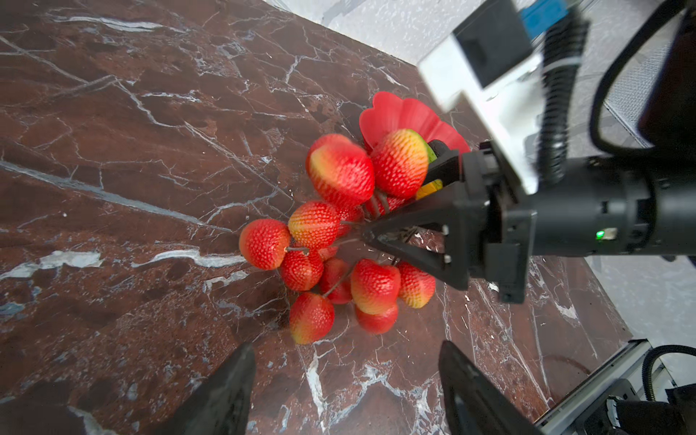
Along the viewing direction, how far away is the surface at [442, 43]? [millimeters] 119 mm
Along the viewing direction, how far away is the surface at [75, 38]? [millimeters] 259 mm
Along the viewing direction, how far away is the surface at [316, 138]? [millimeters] 357 mm
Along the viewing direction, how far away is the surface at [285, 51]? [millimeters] 420 mm
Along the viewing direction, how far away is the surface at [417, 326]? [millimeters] 288 mm
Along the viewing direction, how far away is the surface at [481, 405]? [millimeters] 65 mm
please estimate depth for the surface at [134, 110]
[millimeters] 253 mm
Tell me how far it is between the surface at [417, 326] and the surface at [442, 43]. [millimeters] 265 mm
